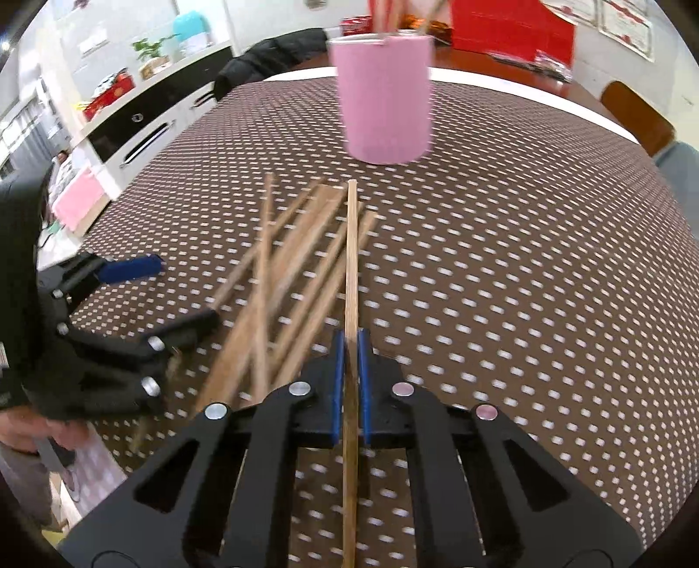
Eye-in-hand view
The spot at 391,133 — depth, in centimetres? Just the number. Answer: 19.5
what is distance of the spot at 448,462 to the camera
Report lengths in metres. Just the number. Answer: 0.046
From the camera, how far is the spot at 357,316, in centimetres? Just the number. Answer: 14.0
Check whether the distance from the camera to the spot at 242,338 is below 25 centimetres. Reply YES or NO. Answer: YES
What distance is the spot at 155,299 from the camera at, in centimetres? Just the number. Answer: 17.1
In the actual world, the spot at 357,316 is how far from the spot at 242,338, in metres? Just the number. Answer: 0.067
